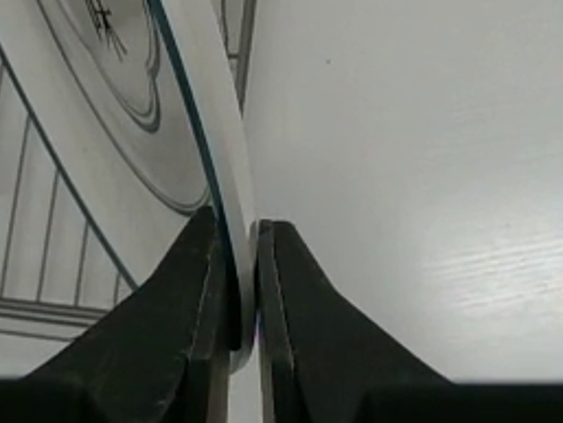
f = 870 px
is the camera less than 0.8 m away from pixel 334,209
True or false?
true

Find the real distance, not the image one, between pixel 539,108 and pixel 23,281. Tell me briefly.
roughly 0.396 m

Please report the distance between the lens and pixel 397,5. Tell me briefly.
Estimated at 0.625 m.

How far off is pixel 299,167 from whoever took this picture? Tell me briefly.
0.622 m or so.

